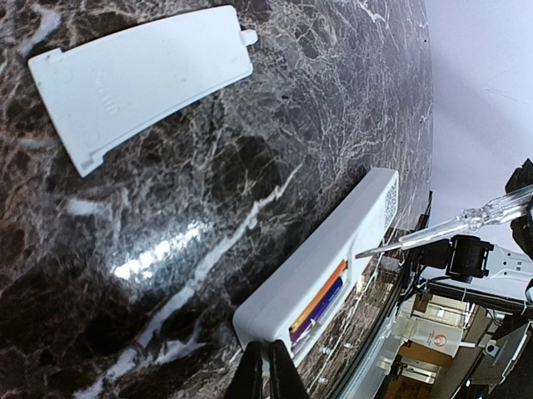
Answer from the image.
Looking at the wrist camera feed, what's the up/down separation between the orange battery at (343, 266) and the gripper's pointing line? [centimetres] up: 1
How far must you still advance to be level with the orange battery at (343, 266)? [centimetres] Digits only. 4
Relative to the hand, does the orange battery at (343, 266) fall on the left or right? right
